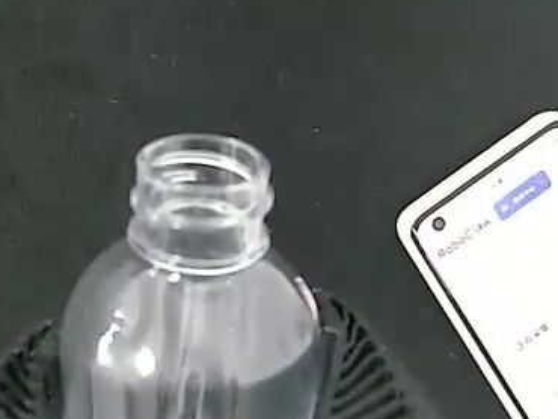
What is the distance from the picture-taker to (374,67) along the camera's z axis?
0.256 meters

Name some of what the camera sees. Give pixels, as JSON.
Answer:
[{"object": "uncapped bottle", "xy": [198, 234]}]

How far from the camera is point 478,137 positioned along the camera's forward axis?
0.871ft

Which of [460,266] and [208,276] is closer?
[208,276]

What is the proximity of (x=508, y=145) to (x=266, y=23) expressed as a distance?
102mm

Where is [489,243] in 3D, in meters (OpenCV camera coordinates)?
(0.079, 0.013, 0.267)

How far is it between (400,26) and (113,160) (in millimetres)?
114

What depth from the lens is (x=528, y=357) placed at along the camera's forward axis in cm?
27.1

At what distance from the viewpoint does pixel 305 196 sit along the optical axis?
0.251m

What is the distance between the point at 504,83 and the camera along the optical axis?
26.7 cm

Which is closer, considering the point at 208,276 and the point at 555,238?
the point at 208,276

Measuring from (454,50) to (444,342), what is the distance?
10.9 cm

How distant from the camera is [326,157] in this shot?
0.827 feet

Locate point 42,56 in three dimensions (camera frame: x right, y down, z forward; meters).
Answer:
(-0.080, -0.052, 0.229)

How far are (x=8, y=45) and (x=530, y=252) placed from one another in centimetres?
20.4

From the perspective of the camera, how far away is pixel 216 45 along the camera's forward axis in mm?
242

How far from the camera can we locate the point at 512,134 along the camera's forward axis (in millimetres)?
268
